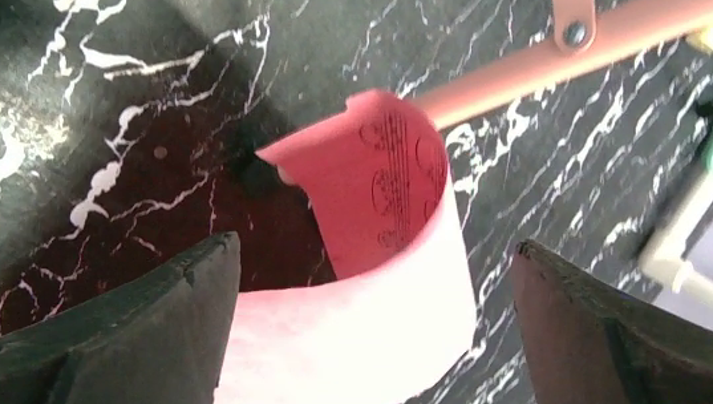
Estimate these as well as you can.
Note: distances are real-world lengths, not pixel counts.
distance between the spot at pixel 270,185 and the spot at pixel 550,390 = 17.2 cm.
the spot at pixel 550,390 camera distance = 11.7 cm.
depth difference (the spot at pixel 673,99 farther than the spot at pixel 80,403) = 40.8 cm.
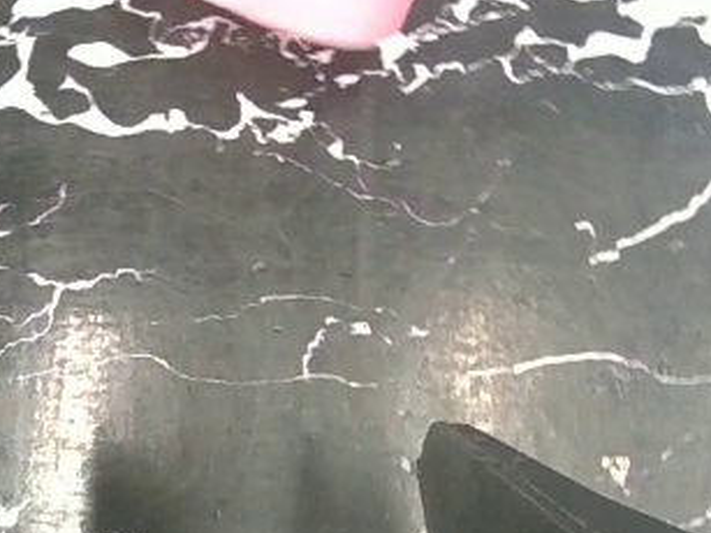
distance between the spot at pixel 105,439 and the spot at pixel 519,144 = 12.4 cm.
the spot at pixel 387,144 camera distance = 25.6 cm.
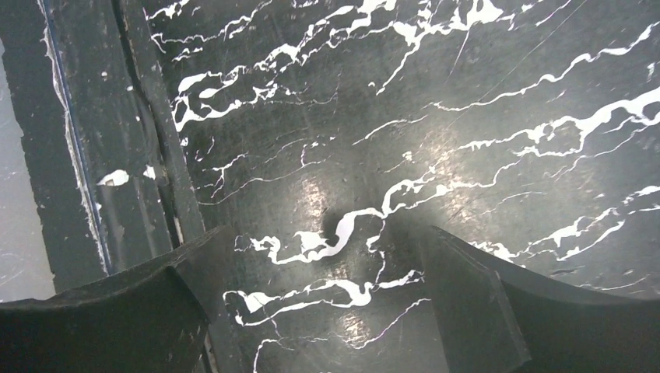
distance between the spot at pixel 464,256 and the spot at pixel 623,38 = 20.9 cm.
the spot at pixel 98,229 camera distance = 28.1 cm.
